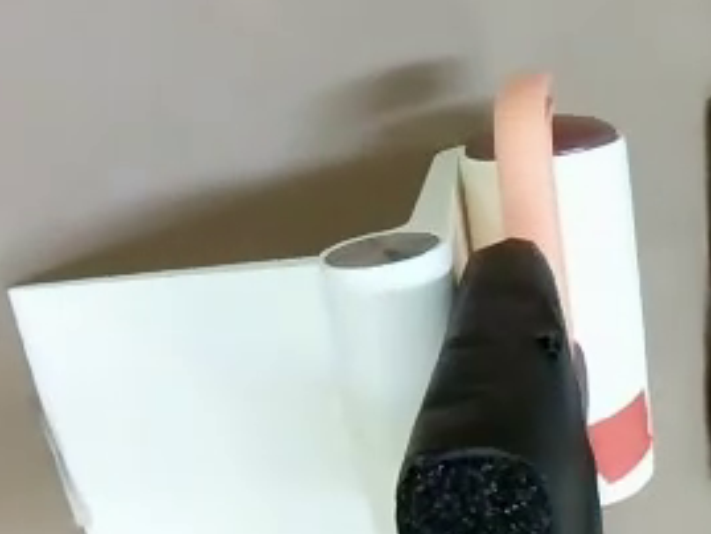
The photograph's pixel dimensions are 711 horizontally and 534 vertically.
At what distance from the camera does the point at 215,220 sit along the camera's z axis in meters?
0.248

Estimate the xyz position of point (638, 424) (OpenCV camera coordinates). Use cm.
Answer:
(7.8, 4.4, 25.6)

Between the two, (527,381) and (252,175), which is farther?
(252,175)

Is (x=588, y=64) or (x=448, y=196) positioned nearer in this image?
(x=448, y=196)

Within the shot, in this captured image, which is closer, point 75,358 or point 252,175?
point 75,358

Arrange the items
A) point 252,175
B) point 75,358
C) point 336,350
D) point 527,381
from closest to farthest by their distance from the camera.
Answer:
point 527,381, point 336,350, point 75,358, point 252,175

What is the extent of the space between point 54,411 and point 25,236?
1.71 inches

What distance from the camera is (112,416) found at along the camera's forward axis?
22.4 centimetres

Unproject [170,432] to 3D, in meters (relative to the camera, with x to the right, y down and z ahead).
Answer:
(-0.043, 0.038, 0.219)

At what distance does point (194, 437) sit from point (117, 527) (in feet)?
0.134

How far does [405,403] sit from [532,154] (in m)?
0.067

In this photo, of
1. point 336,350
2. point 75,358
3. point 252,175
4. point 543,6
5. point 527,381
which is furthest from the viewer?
point 543,6

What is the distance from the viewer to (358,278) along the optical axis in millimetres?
173

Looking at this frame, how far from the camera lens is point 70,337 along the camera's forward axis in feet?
0.724

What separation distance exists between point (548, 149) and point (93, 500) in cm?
14.2

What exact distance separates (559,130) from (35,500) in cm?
16.7

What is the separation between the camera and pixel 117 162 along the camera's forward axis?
0.233 meters

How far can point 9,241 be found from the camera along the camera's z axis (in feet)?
0.731

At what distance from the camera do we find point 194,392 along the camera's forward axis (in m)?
0.213

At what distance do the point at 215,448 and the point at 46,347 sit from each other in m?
0.049

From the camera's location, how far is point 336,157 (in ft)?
0.857

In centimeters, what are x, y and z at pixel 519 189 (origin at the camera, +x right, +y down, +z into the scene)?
(3.6, -1.8, 21.2)

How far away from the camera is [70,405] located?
22.8cm
